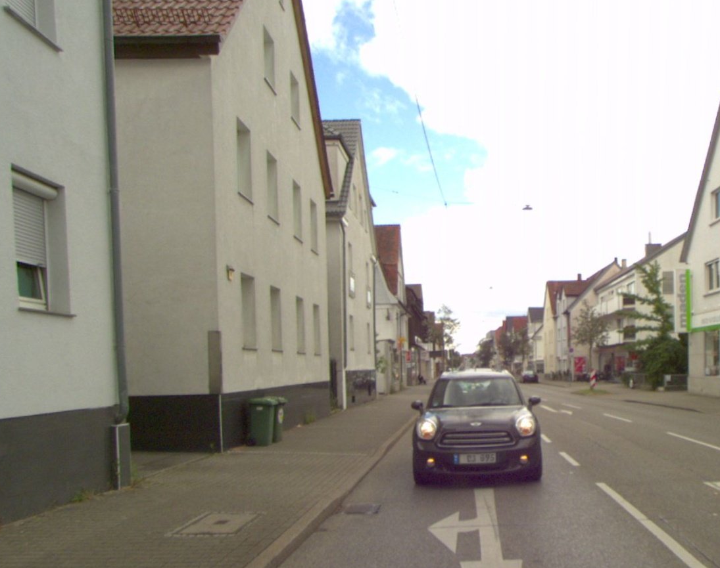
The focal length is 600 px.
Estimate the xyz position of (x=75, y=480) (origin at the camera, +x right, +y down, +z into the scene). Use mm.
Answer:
(-3121, 2276, 7340)

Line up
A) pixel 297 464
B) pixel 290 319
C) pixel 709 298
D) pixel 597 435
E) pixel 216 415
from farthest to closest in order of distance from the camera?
pixel 709 298 > pixel 290 319 > pixel 597 435 > pixel 216 415 > pixel 297 464

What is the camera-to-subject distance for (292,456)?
11.3 meters

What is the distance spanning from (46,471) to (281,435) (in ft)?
20.2

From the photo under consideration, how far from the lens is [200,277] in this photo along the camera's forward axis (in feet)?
37.7

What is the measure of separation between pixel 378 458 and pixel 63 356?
18.1 feet

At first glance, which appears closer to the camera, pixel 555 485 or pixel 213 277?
pixel 555 485

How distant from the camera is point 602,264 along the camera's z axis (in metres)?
63.0

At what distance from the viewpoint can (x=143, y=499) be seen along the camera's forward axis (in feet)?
26.0

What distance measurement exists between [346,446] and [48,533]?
22.3 ft

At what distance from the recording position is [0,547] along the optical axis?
599 centimetres

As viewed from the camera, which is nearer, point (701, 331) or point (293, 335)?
point (293, 335)

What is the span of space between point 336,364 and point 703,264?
57.0ft

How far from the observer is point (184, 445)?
1113 cm

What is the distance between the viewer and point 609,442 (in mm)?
10909

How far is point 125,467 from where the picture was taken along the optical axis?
321 inches

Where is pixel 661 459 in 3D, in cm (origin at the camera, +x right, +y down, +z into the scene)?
(494, 283, 876)

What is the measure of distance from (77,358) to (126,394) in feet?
3.46

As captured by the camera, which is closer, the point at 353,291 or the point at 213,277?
the point at 213,277

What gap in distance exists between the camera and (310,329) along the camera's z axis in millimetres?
17656

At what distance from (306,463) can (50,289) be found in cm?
483

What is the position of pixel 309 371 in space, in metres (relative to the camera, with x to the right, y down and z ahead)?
(-1.26, 2.49, 17.20)

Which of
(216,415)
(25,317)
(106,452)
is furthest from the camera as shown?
(216,415)
